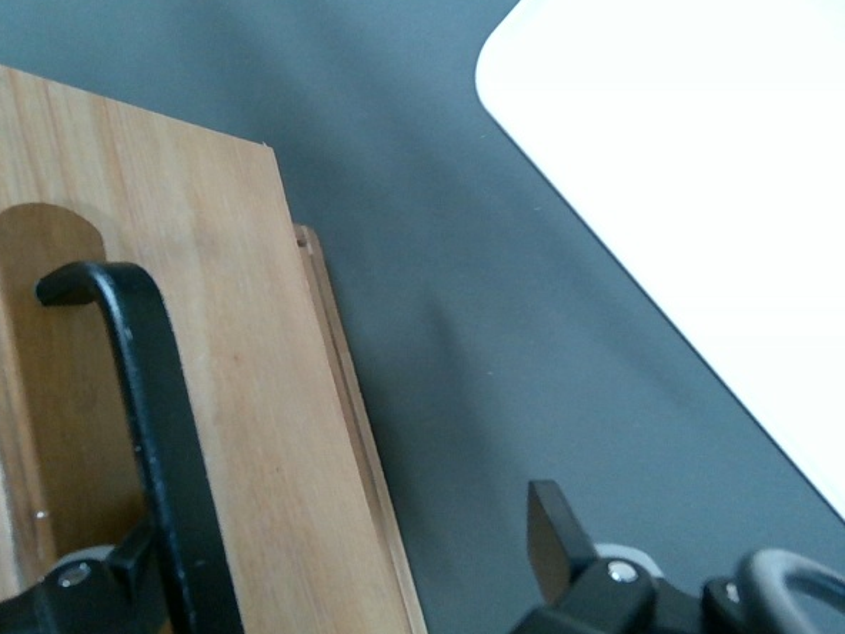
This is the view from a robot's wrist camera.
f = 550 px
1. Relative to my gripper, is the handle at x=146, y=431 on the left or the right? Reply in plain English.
The side of the gripper that the handle at x=146, y=431 is on is the left.
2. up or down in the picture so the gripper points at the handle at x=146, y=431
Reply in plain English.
In this camera frame, the fingers aim at the handle at x=146, y=431 once they move up.
